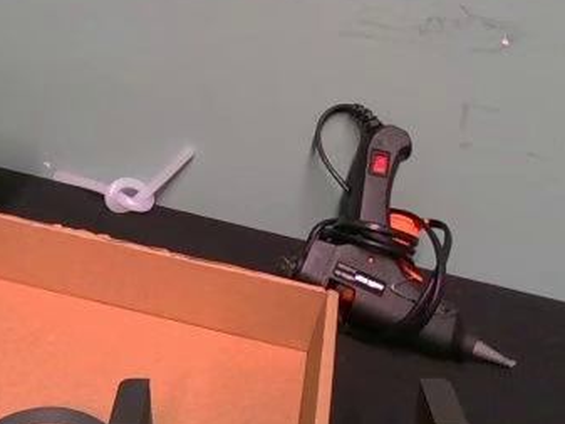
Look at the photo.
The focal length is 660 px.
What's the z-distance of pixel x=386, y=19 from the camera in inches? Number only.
13.7
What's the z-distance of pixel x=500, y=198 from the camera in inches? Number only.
15.1
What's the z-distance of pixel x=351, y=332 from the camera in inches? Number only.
13.8
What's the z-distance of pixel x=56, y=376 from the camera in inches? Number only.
11.5
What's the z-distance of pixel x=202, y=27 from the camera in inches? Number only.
14.6
